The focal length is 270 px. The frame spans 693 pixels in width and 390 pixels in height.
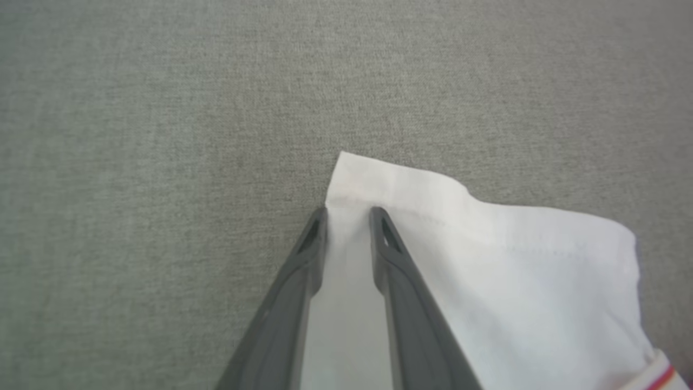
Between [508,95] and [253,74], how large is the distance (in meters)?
0.125

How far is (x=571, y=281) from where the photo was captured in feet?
0.346

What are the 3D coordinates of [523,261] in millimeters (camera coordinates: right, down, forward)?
(75, 30, 107)

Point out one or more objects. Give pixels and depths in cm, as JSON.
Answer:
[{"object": "white sleeve", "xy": [487, 259], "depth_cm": 10.6}]

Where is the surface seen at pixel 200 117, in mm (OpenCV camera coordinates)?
(-61, -30, 112)

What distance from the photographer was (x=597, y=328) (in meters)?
0.100

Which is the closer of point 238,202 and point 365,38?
point 238,202

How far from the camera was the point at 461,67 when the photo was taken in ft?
0.434

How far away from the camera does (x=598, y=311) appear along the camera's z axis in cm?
10.2

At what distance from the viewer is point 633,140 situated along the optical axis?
0.129 m

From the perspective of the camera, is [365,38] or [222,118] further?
[365,38]

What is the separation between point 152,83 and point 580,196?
7.87 inches

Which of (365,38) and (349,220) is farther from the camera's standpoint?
(365,38)

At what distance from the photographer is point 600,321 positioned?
0.101 meters

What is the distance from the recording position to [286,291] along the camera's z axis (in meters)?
0.067

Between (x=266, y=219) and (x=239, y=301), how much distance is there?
31mm

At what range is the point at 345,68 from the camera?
0.126 meters

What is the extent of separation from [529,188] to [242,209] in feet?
0.405
